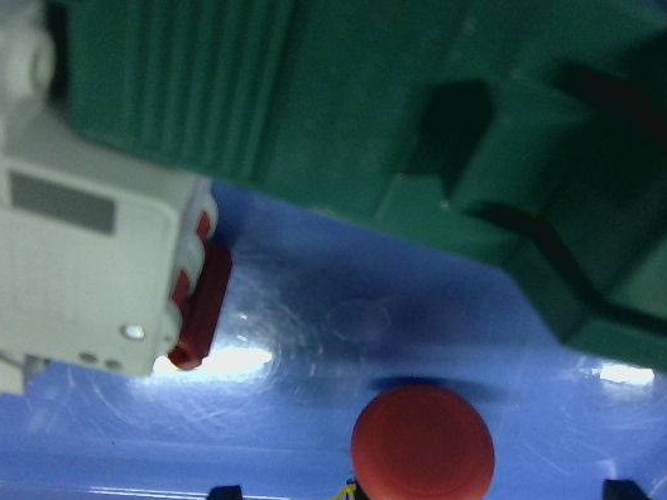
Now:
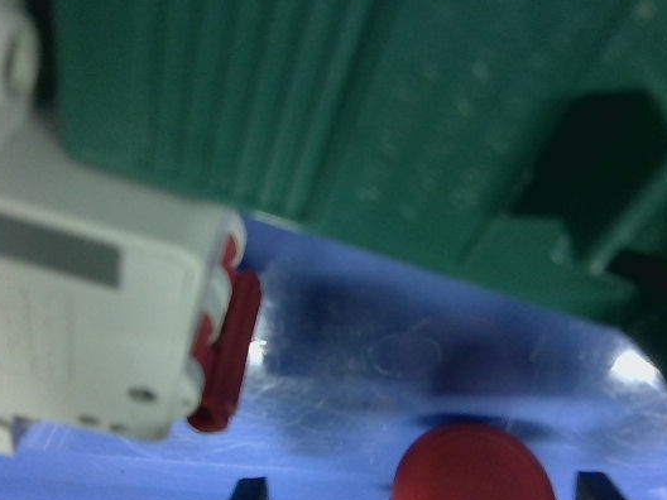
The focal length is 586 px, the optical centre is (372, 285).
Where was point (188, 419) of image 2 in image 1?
[169, 355]
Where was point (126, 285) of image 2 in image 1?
[120, 233]
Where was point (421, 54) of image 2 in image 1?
[326, 56]
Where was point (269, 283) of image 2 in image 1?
[239, 255]
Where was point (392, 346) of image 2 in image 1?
[347, 313]
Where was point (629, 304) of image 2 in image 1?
[505, 247]
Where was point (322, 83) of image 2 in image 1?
[260, 78]
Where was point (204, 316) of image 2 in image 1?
[181, 270]
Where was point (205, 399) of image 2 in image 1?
[182, 340]
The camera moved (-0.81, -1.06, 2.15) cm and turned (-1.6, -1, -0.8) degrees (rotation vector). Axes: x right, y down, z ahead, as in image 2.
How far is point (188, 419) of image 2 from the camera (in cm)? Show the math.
In image 1: (169, 355)
Lens distortion: small
Corrected for the turn = (169, 355) rotated by (1.6, 1, 0.8) degrees = (180, 335)
Disparity in y = 335 - 419 = -84 px
Pixels from centre = 335 - 285 = 50 px
Depth = (focal length × move down - pixels from centre × move ahead) / disparity = (586 × (-1.06) - 50 × 2.15) / (-84) = (-621.16 - 107.5) / (-84) = -728.66 / (-84) = 8.7 cm
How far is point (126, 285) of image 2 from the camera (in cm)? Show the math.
In image 1: (120, 233)
Lens distortion: small
Corrected for the turn = (120, 233) rotated by (1.6, 1, 0.8) degrees = (132, 213)
Disparity in y = 213 - 285 = -72 px
Pixels from centre = 213 - 285 = -72 px
Depth = (focal length × move down - pixels from centre × move ahead) / disparity = (586 × (-1.06) - (-72) × 2.15) / (-72) = (-621.16 - (-154.8)) / (-72) = -466.36 / (-72) = 6.5 cm
